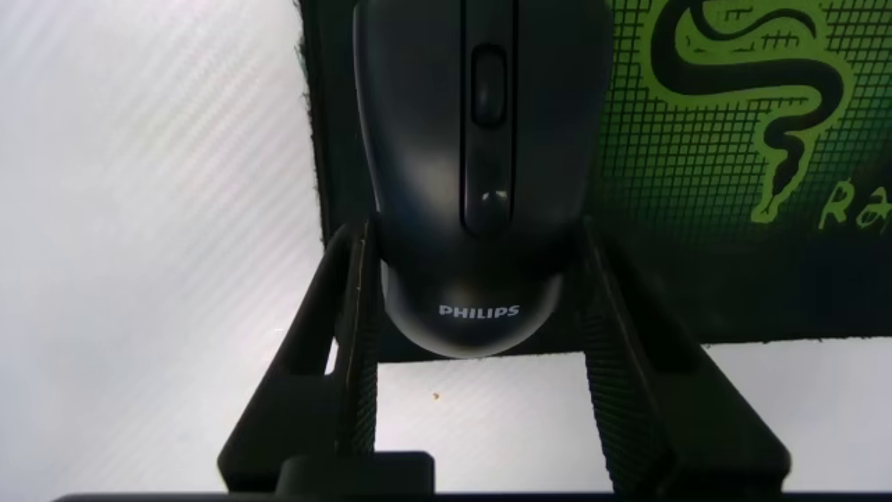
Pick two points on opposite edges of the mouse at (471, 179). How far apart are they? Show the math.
Actual span ≈ 5.1 cm
Edges: (371, 179), (588, 179)
Span in pixels = 588 - 371 = 217 px
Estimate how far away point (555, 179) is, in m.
0.102
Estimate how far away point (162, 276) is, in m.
0.157
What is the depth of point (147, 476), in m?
0.192
